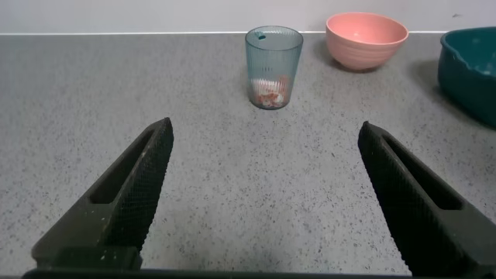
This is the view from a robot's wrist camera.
**Question:** The small pink bowl at (367, 36) is the target. Which way does the translucent blue-green ribbed plastic cup have to move in the image to reach it, right or left?
**Answer:** right

**Question:** Is the 4 cm finger gap wide enough to fit the translucent blue-green ribbed plastic cup? Yes or no?
**Answer:** no

